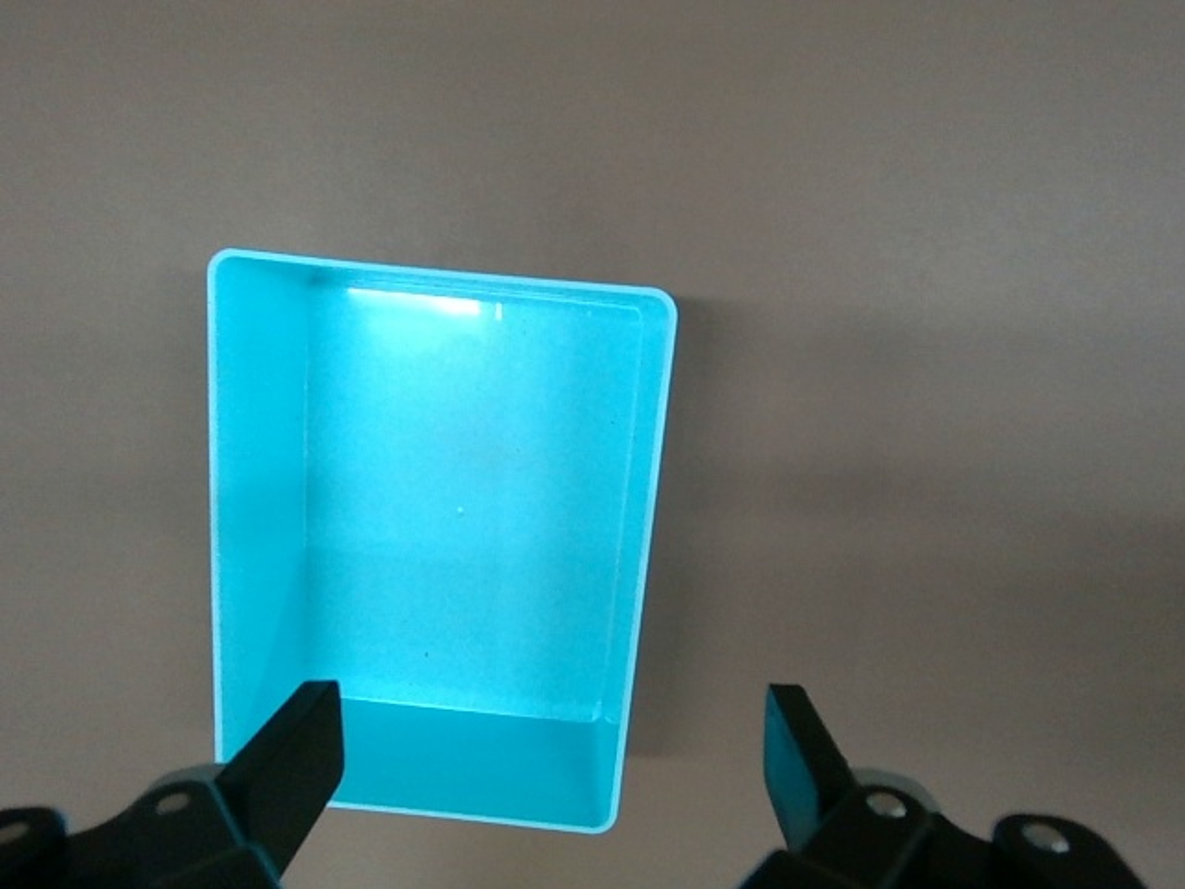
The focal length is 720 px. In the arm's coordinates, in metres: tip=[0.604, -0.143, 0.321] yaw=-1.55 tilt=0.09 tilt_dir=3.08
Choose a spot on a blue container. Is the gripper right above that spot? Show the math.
Blue container: pixel (437, 439)
Going straight down, the gripper lands at: (586, 461)
Error right in the picture ≈ -0.099 m
Error up in the picture ≈ 0.017 m
Picture right, in the arm's axes = (cos(yaw), sin(yaw)) = (cos(-1.55), sin(-1.55)) = (0.021, -1.000)
Picture up, in the arm's axes = (-sin(yaw), cos(yaw)) = (1.000, 0.021)
Move = error right × picture right + error up × picture up = -0.099 × (0.021, -1.000) + 0.017 × (1.000, 0.021) = (0.015, 0.099) m
New position = tip + move = (0.604, -0.143) + (0.015, 0.099) = (0.619, -0.044) m
Length of the move = √(0.015² + 0.099²) = 0.100 m
Lined up (within 0.02 m)? 0.100 ≥ 0.02, so no
